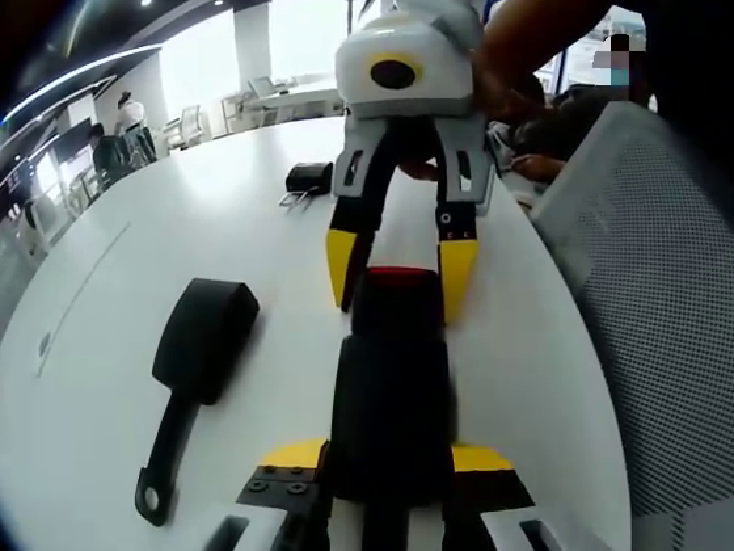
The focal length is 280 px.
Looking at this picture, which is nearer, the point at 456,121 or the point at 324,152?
the point at 456,121

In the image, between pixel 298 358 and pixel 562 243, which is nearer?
pixel 298 358

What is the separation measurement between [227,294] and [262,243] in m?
0.09

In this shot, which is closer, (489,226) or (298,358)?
(298,358)

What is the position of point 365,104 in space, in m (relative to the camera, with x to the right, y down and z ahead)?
(-0.003, -0.103, 0.143)

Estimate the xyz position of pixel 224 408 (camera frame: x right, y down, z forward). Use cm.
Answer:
(-8.3, 7.2, 13.0)

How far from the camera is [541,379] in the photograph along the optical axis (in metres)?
0.13

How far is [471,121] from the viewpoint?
0.14 meters

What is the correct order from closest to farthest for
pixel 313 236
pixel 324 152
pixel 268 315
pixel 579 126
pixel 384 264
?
pixel 268 315 → pixel 384 264 → pixel 313 236 → pixel 324 152 → pixel 579 126

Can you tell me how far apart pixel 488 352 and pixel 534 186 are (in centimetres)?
68.5

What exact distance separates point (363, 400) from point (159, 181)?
63.1 cm

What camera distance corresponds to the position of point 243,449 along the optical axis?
4.46 inches

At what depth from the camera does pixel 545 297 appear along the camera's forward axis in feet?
0.59

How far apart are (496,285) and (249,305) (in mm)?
170

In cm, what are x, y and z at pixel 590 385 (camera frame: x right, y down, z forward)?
(14.3, 6.5, 12.4)

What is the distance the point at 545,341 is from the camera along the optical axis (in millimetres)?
151

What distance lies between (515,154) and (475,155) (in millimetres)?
813

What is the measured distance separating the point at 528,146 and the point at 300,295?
0.90 m

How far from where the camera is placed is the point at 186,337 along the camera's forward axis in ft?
0.43

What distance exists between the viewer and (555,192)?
0.23m

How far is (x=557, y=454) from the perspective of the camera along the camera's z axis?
9.9cm

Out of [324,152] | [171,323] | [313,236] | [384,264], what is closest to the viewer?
[171,323]

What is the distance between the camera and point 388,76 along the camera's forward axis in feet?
0.40
